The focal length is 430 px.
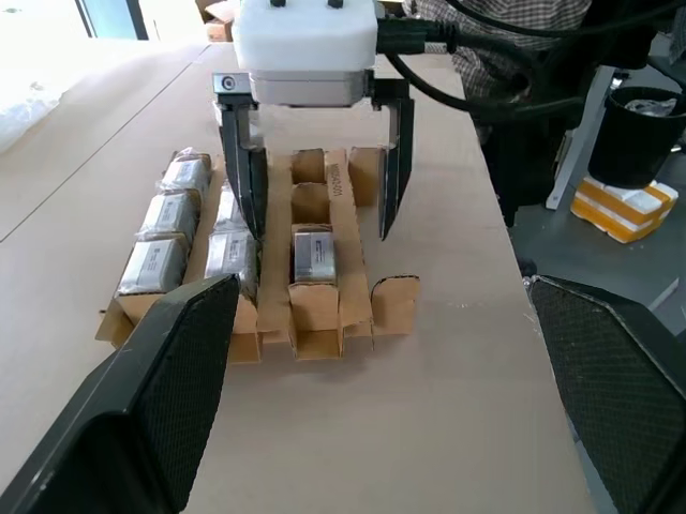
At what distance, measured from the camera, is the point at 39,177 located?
1.275ft

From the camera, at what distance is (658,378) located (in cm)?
6.0

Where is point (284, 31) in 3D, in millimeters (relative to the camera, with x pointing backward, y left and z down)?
(-141, 20, -77)

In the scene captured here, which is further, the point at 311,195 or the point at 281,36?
the point at 311,195

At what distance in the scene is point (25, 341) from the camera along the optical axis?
0.250 m

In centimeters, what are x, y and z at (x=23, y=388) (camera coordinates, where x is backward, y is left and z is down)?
(-22.9, 17.6, 7.0)

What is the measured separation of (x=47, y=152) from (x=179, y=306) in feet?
1.495

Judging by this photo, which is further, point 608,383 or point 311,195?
point 311,195

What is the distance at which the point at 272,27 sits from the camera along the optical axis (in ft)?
0.462

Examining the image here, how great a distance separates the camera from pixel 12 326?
0.258 m

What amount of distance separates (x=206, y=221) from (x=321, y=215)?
0.076m

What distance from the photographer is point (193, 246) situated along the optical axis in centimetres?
26.1

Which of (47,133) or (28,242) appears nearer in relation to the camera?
(28,242)

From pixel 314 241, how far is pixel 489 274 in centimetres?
12.3

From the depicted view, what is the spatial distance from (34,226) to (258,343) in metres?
0.238

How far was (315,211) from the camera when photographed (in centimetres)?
28.9

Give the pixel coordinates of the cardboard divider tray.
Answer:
(322,310)

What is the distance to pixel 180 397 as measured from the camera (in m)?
0.067
